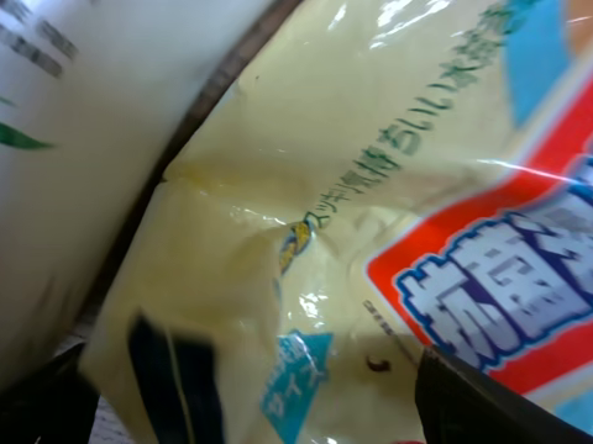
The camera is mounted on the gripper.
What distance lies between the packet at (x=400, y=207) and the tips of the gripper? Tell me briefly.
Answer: approx 5.0 centimetres
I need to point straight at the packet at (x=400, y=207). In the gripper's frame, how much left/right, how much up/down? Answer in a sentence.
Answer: It's 3.3 centimetres right and 3.6 centimetres up in the gripper's frame.
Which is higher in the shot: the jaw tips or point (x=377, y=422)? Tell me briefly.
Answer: The jaw tips are higher in the shot.
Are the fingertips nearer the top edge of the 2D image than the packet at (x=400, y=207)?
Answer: No.
